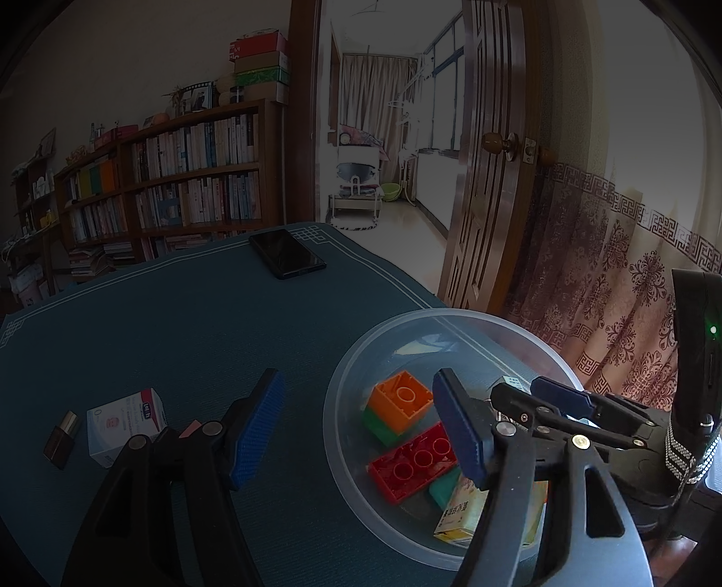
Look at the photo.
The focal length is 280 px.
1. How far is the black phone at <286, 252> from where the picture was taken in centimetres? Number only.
41.8
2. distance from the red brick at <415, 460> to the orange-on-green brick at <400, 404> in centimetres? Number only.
3.9
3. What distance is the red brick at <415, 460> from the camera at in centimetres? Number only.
15.2
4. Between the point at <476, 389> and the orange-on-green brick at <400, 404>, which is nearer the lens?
orange-on-green brick at <400, 404>
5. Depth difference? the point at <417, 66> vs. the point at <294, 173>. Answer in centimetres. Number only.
216.0
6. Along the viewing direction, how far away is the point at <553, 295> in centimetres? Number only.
56.0
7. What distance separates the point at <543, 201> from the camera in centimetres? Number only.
54.1
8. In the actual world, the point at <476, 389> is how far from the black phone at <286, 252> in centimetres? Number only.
33.0
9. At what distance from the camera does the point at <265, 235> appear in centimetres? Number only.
47.2
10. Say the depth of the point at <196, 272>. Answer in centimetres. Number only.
37.4
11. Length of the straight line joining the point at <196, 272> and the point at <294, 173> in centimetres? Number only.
94.0
